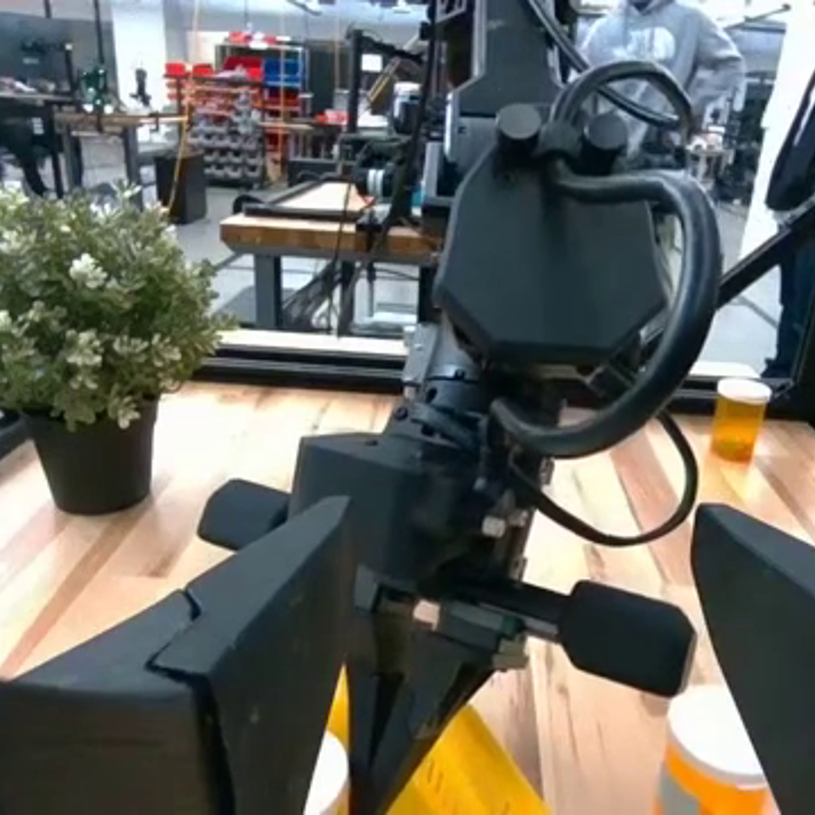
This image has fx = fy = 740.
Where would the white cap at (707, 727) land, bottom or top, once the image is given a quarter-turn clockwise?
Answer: Bottom
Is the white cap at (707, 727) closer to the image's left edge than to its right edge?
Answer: No
